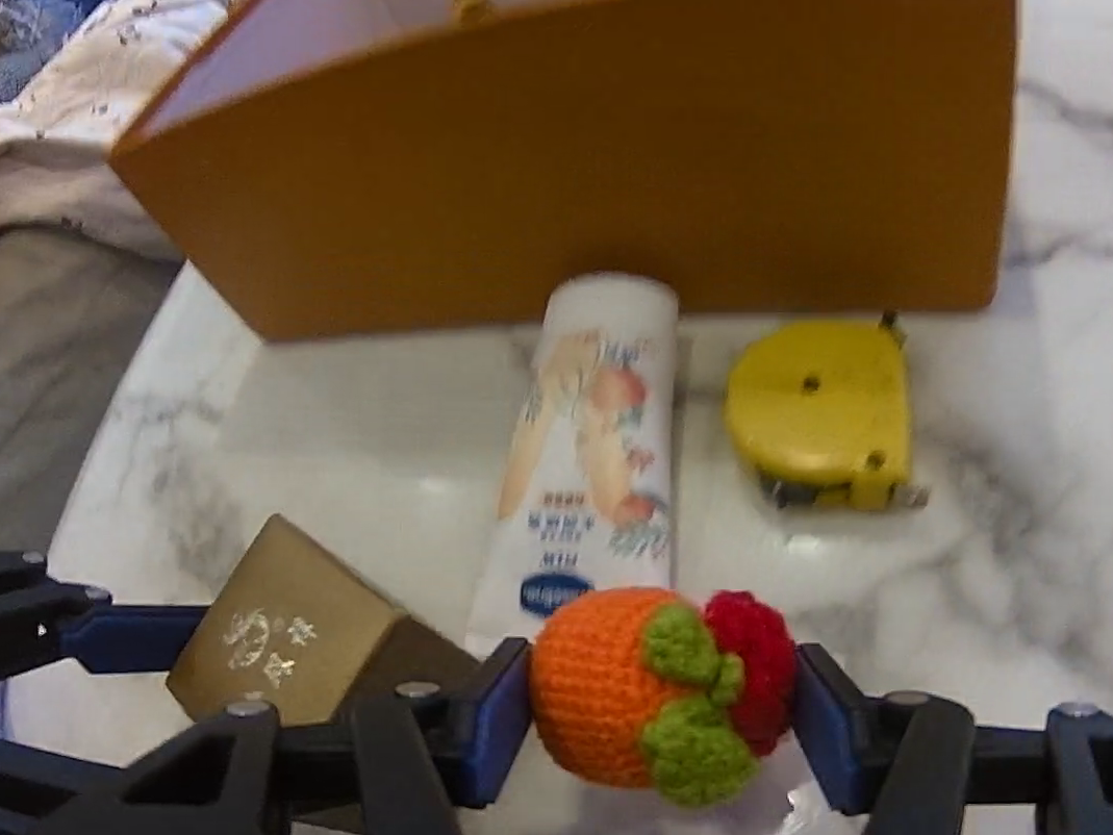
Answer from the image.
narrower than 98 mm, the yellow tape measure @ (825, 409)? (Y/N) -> Y.
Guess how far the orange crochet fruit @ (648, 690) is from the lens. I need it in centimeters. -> ~11.8 cm.
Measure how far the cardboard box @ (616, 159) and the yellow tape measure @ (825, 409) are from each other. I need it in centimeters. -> ~8.7 cm.
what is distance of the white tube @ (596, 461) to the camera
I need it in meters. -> ~0.208 m.
